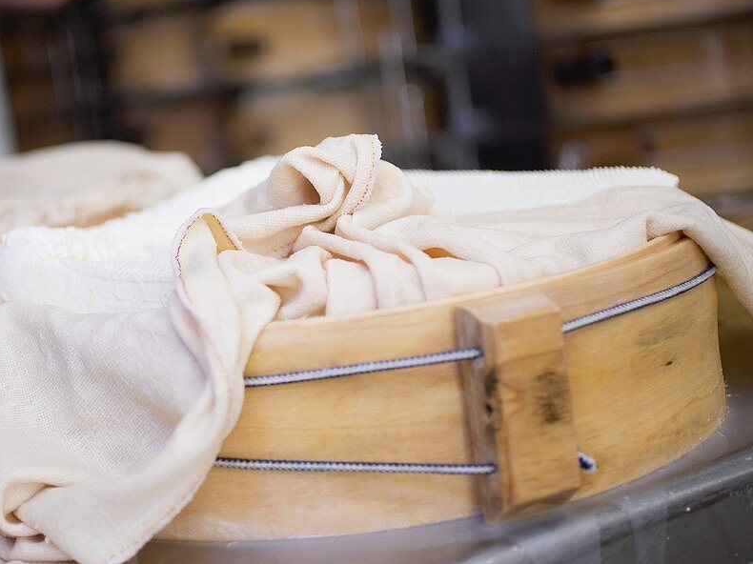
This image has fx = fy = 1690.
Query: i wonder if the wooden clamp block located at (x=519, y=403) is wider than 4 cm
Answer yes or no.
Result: Yes
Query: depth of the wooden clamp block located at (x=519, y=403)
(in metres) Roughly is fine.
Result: 1.07 m
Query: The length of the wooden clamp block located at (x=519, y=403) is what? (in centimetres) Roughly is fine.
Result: 14 cm
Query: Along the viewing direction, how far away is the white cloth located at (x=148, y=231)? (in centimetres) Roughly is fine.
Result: 143 cm
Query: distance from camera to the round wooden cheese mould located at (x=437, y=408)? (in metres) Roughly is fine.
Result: 1.10 m
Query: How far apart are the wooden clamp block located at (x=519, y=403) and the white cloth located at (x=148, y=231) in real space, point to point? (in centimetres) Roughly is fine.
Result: 46 cm
